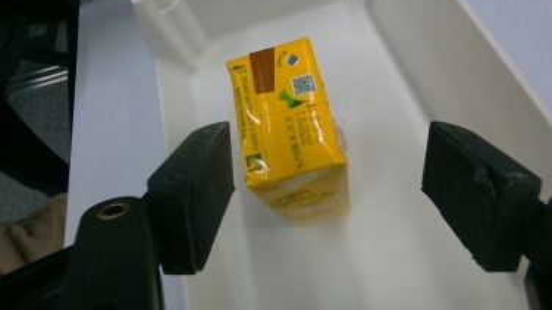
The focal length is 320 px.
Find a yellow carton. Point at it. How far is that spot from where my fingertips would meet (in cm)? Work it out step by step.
Where the fingertips would meet: at (335, 152), depth ≈ 11.2 cm
Yellow carton: at (294, 160), depth ≈ 12.2 cm
Ahead = object depth - fingertip depth = 12.2 - 11.2 = 1.0 cm
Right of the fingertips ≈ -1.5 cm
Down from the fingertips ≈ 0.4 cm
Distance = √(ahead² + right² + down²) = √(1.0² + (-1.5)² + 0.4²) = 1.8 cm
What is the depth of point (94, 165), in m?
0.25
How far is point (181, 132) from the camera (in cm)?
23.7
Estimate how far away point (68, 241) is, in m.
0.23
